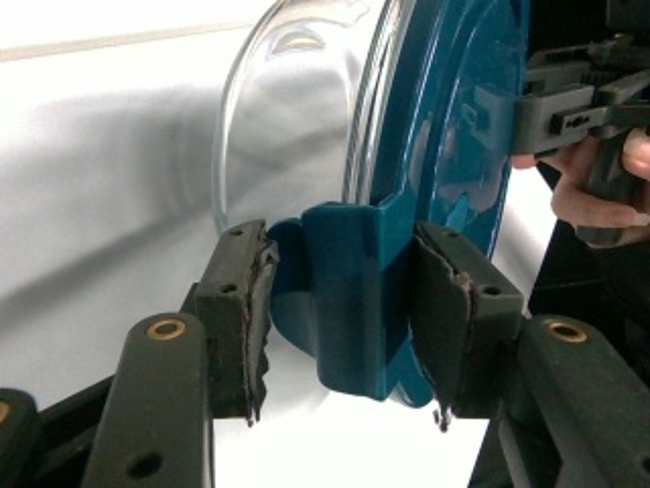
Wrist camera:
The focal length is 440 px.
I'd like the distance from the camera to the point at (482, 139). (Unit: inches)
7 inches

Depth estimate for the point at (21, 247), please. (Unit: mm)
139 millimeters

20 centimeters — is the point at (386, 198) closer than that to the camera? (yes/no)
yes

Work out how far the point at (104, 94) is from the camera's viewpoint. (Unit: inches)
7 inches

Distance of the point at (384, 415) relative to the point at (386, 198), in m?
0.15 meters

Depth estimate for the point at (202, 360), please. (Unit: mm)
60 millimeters

